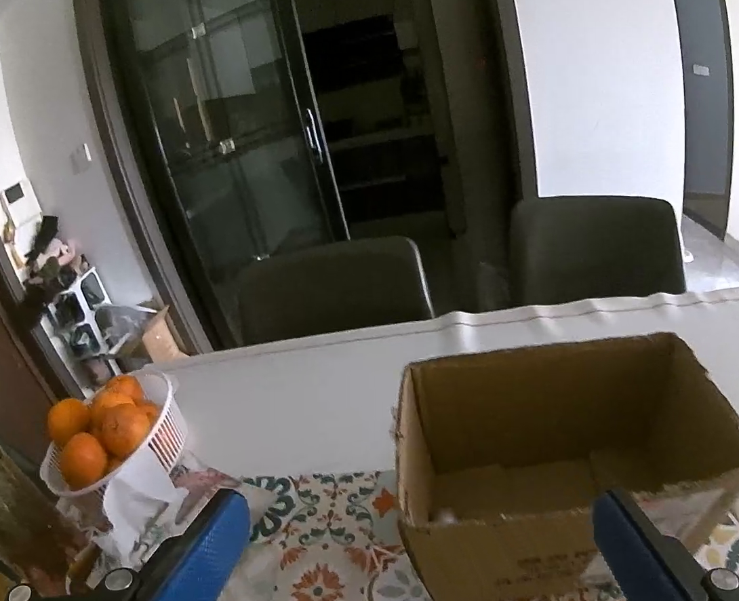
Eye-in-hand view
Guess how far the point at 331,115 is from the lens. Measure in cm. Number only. 301.9
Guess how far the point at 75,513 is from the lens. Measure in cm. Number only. 43.8
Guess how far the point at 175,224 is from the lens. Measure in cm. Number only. 165.8
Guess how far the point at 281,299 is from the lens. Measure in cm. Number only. 76.8
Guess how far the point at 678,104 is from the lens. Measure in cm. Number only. 108.3
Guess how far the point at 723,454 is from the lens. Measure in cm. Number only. 19.9
